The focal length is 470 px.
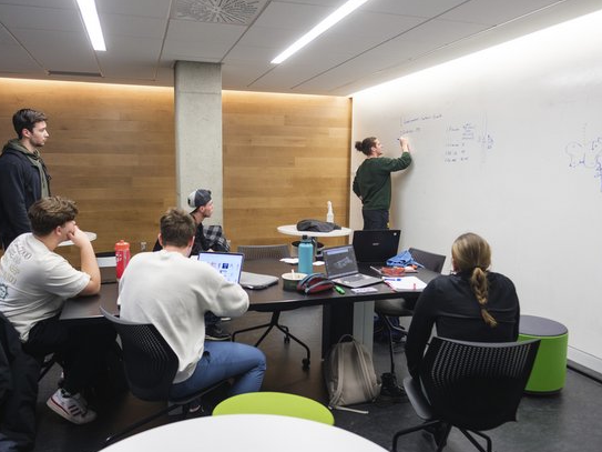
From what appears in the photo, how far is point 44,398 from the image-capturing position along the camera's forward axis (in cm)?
297

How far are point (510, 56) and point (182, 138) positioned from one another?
3.24 meters

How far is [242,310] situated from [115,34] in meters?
2.81

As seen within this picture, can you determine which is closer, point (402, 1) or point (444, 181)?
point (402, 1)

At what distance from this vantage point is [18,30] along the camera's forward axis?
3.67m

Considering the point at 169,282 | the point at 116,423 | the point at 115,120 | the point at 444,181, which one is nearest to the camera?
the point at 169,282

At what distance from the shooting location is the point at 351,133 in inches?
281

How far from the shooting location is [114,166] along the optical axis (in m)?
6.28

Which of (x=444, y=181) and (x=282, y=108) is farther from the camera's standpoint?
(x=282, y=108)

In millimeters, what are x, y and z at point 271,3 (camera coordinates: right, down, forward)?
(-201, -1481, 3150)

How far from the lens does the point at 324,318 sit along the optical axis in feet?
11.5

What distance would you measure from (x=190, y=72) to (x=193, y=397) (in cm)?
369

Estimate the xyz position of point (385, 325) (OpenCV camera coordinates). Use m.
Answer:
(0.73, 0.86, 4.09)

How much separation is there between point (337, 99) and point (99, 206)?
373 cm

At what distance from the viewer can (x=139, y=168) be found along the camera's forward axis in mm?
6382

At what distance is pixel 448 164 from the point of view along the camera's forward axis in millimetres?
4916

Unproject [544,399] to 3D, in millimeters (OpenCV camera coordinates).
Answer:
(1570, 1115, 3090)

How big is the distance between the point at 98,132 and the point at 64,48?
6.74 feet

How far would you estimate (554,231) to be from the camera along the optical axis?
12.4 ft

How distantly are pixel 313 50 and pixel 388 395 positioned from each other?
3.03 meters

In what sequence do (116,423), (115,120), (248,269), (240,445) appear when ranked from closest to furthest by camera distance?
(240,445) < (116,423) < (248,269) < (115,120)

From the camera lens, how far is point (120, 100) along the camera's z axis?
20.3 feet

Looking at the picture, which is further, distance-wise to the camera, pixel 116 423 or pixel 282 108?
pixel 282 108
